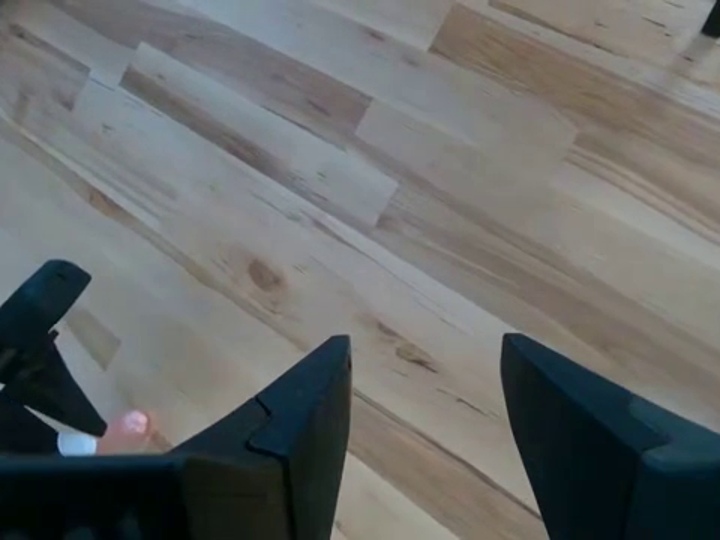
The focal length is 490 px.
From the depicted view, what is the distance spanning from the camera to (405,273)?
1.069 feet

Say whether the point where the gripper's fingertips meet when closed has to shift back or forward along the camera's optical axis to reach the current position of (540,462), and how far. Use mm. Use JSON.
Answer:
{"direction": "back", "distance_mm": 24}

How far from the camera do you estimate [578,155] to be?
291mm

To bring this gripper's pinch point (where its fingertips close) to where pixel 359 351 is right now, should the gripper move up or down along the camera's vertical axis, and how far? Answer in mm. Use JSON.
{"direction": "down", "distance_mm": 37}

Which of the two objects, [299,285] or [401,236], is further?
[299,285]

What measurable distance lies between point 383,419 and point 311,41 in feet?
0.919

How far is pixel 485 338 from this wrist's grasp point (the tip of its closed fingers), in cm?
20.7

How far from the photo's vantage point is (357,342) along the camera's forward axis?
13.18 inches

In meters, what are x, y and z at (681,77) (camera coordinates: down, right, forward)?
(-0.114, 0.190, 0.273)

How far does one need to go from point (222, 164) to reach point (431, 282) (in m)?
0.193

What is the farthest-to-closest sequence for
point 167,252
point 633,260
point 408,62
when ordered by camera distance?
point 167,252 > point 408,62 > point 633,260

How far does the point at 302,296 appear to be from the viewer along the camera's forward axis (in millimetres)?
353

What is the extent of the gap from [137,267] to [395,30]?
0.277 m

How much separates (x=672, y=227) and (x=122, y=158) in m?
0.423

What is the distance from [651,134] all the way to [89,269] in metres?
0.444

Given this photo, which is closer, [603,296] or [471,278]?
[603,296]

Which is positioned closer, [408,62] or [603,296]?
[603,296]

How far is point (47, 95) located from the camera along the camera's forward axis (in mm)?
469

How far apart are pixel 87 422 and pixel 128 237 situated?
157 mm

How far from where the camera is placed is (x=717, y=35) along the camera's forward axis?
0.268 meters

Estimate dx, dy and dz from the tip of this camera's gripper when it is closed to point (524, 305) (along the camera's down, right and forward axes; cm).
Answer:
(0.3, 8.6, 18.9)

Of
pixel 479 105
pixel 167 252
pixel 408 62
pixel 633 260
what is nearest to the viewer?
pixel 633 260

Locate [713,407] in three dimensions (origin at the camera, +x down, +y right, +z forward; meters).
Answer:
(0.077, 0.197, 0.256)

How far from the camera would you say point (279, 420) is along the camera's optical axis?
0.220 feet

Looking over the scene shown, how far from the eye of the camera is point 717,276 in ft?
0.852

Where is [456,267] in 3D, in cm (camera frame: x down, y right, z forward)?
(-0.1, 6.4, 31.4)

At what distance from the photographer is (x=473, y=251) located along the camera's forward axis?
1.019ft
